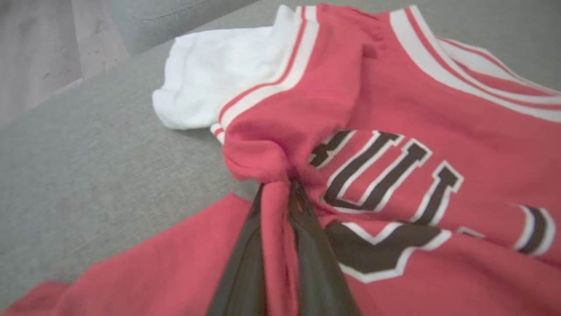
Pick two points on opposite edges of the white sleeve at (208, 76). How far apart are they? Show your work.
Actual size ≈ 8.5 cm
Opposite edges: (153, 94), (282, 54)
Size in the image = √((282 − 153)² + (94 − 54)²) = 135 px
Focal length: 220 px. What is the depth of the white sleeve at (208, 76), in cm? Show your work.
Depth = focal length × actual size ÷ size in the image = 220 × 8.5 ÷ 135 = 13.9 cm
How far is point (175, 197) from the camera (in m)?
0.11
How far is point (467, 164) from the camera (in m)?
0.10
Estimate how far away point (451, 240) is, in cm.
7.6
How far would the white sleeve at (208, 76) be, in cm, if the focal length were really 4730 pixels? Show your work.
Depth = focal length × actual size ÷ size in the image = 4730 × 8.5 ÷ 135 = 297.8 cm
